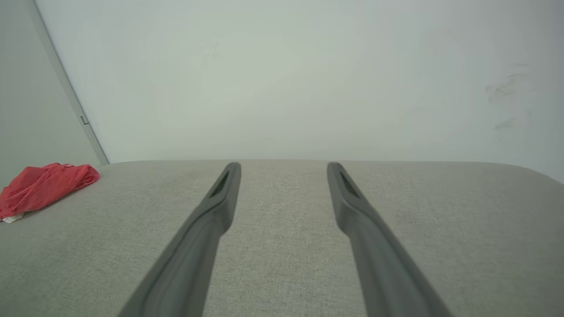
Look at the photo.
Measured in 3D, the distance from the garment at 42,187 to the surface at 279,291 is 54.4 cm.
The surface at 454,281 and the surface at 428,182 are 19.3 cm apart.
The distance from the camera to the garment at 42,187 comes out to 42.2 cm.
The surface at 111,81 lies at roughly 75.9 cm from the camera.
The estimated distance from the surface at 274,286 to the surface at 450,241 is 21.3 cm.
